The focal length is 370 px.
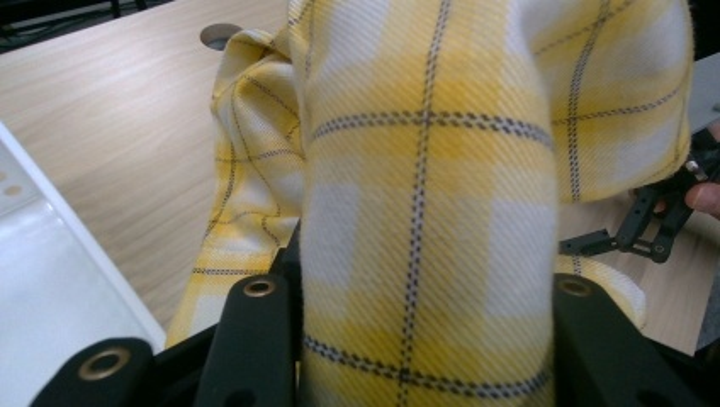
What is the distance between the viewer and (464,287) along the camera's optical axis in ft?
0.188

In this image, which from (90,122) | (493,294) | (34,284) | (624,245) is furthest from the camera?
(90,122)

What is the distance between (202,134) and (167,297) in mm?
141

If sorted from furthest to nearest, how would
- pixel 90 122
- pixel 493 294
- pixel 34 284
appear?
1. pixel 90 122
2. pixel 34 284
3. pixel 493 294

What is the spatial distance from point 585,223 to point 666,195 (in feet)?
0.200

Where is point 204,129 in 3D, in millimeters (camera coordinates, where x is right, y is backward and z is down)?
(-132, -315, -63)

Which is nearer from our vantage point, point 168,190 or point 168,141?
point 168,190

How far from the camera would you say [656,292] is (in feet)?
0.999

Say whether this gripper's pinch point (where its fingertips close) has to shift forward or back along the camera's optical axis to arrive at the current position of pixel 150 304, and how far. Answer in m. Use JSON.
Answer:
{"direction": "forward", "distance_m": 0.120}

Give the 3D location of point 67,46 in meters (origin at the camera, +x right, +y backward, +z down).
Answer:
(-0.275, -0.344, -0.148)

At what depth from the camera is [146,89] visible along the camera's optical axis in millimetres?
329

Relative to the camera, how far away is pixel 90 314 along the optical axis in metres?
0.224

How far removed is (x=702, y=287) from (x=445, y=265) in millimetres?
387

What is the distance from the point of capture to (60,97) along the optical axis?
31.2 cm

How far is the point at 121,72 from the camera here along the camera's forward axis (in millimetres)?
335

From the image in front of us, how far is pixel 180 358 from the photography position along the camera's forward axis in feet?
0.232

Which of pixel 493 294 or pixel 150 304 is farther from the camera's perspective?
pixel 150 304

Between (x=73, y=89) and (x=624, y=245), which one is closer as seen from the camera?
(x=624, y=245)

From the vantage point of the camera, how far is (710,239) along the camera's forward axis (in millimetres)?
345

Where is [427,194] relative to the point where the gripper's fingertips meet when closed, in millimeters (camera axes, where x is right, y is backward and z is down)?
(0, 54, -8)

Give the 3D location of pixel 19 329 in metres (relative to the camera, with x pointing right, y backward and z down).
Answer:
(-0.199, -0.215, 0.075)

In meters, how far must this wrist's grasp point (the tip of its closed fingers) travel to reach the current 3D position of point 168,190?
0.228

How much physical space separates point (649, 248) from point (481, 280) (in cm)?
27.8

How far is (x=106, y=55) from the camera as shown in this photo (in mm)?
345

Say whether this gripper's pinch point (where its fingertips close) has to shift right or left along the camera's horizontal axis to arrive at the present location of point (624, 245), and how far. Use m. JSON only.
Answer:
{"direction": "right", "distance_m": 0.184}

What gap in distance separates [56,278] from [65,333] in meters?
0.039

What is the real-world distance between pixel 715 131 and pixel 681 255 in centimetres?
16.0
